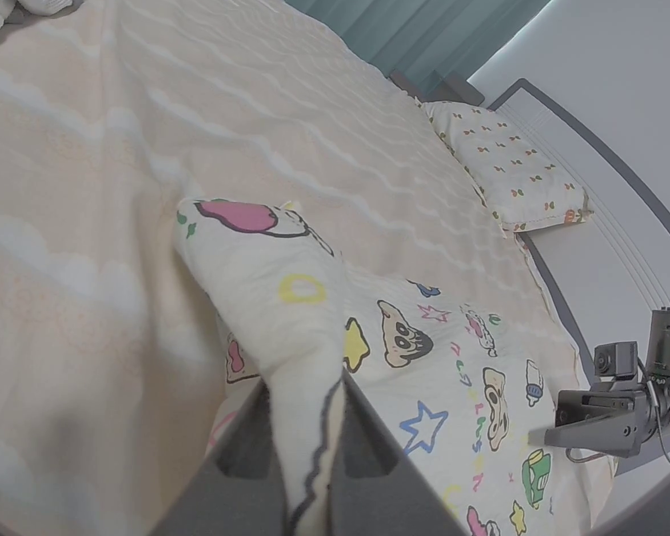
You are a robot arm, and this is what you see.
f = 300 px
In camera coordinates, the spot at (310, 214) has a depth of 21 centimetres.
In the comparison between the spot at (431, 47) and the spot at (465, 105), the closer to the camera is the spot at (465, 105).
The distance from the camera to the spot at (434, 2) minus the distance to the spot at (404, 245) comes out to 73 centimetres.
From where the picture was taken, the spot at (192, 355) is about 11 centimetres away.
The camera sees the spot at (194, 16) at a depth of 27 centimetres.
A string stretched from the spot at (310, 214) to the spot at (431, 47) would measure 157 centimetres.
